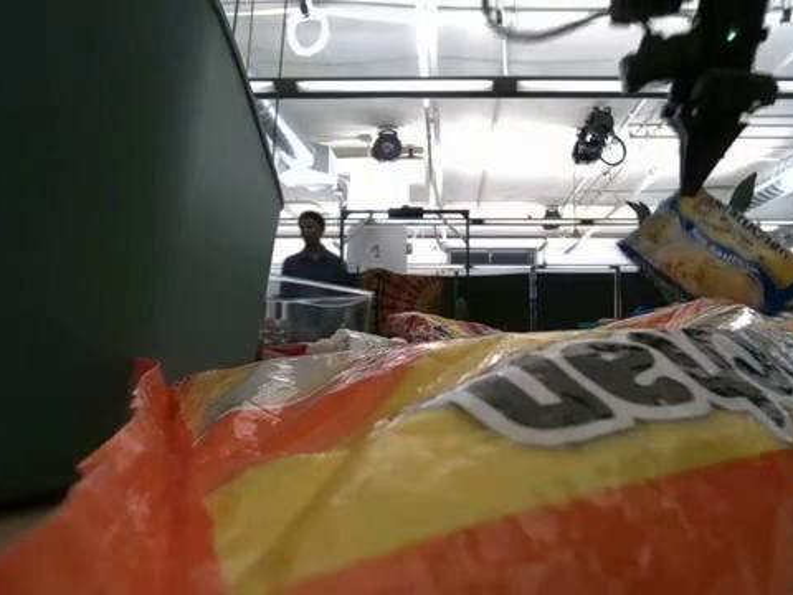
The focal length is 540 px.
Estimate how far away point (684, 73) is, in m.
0.47
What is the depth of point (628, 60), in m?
0.47
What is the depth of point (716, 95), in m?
0.41
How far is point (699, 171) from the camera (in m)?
0.50
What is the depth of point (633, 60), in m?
0.47
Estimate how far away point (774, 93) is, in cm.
40.2
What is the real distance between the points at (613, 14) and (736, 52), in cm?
11.7
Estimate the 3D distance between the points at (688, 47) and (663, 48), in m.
0.03
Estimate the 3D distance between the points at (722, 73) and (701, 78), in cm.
1.5
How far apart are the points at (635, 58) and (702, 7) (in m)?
0.07
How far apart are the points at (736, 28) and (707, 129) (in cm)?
8.2
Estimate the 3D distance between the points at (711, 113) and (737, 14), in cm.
8.1
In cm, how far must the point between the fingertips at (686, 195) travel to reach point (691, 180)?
1.6
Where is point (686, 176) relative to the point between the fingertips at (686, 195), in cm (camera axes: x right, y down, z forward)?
-0.5, -1.6, -1.2
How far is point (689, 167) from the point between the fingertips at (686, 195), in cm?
2.8
